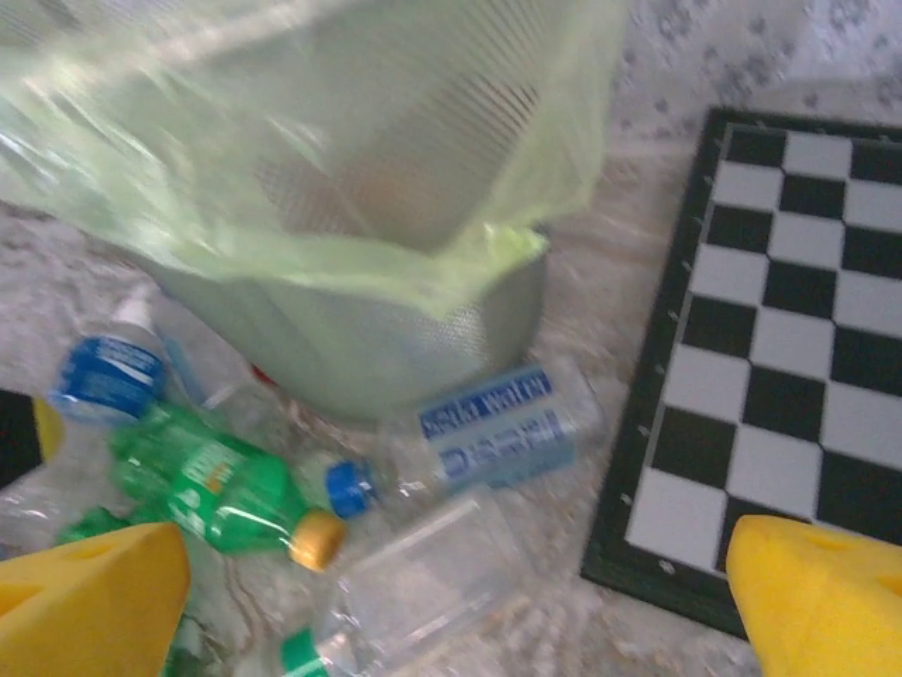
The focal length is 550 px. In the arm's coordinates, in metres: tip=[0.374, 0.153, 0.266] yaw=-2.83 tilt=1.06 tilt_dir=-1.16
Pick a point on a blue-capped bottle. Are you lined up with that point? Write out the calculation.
Blue-capped bottle: pixel (486, 430)
Spot straight below the gripper: (539, 661)
Offset right in the image ≈ -0.014 m
Offset up in the image ≈ 0.105 m
Image right, in the arm's axes = (cos(yaw), sin(yaw)) = (cos(-2.83), sin(-2.83)) = (-0.952, -0.307)
Image up, in the arm's axes = (-sin(yaw), cos(yaw)) = (0.307, -0.952)
Move = offset right · image right + offset up · image up = -0.014 · (-0.952, -0.307) + 0.105 · (0.307, -0.952) = (0.046, -0.096) m
Goal = tip + move = (0.374, 0.153) + (0.046, -0.096) = (0.420, 0.057) m
Length of the move = √(0.046² + (-0.096)²) = 0.106 m
Lined up (within 0.02 m)? 0.106 ≥ 0.02, so no
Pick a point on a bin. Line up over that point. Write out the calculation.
Bin: pixel (395, 339)
Spot straight below the gripper: (539, 661)
Offset right in the image ≈ -0.048 m
Offset up in the image ≈ 0.125 m
Image right, in the arm's axes = (cos(yaw), sin(yaw)) = (cos(-2.83), sin(-2.83)) = (-0.952, -0.307)
Image up, in the arm's axes = (-sin(yaw), cos(yaw)) = (0.307, -0.952)
Move = offset right · image right + offset up · image up = -0.048 · (-0.952, -0.307) + 0.125 · (0.307, -0.952) = (0.084, -0.104) m
Goal = tip + move = (0.374, 0.153) + (0.084, -0.104) = (0.458, 0.049) m
Length of the move = √(0.084² + (-0.104)²) = 0.134 m
Already lined up (within 0.02 m)? 0.134 ≥ 0.02, so no
